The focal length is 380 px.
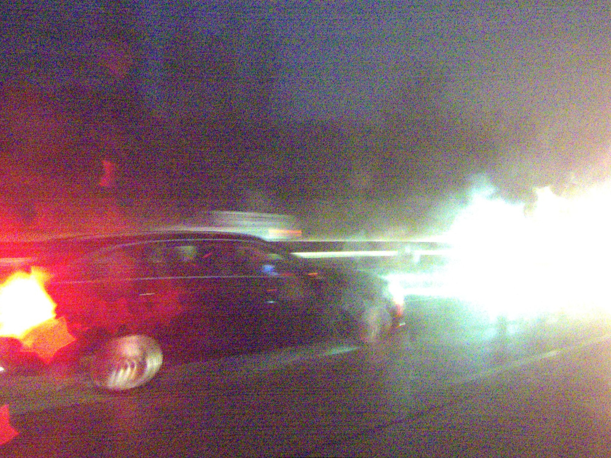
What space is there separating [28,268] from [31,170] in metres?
23.3

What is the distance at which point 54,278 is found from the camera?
330cm

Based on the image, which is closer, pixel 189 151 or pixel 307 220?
pixel 307 220

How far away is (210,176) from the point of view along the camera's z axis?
2769 centimetres

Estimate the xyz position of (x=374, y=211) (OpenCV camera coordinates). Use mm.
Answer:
(5938, -1456, 31790)

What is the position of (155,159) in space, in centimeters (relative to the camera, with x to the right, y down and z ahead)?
(-972, -434, 2512)

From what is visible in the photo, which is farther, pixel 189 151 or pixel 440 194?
pixel 440 194

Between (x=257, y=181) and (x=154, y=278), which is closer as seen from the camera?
(x=154, y=278)

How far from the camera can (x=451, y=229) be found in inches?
1391

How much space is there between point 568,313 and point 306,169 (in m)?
24.3

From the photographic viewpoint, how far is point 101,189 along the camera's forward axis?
25.7 m

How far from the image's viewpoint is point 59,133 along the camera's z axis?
24363mm

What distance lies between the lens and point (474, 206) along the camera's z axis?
40.0 meters

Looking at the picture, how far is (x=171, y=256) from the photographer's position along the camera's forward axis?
3.77 meters

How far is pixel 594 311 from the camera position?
698 cm

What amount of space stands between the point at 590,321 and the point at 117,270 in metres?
7.31

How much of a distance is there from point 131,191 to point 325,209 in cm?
1306

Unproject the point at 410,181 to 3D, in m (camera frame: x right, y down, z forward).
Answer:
(9.86, -4.26, 34.63)

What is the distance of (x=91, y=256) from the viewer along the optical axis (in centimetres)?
359

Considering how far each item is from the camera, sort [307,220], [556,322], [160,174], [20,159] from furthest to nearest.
[160,174], [20,159], [307,220], [556,322]

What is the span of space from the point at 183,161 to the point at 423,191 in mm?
23740

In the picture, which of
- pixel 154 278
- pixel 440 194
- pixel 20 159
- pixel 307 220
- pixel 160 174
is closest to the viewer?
pixel 154 278

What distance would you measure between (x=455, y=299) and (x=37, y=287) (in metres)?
7.42
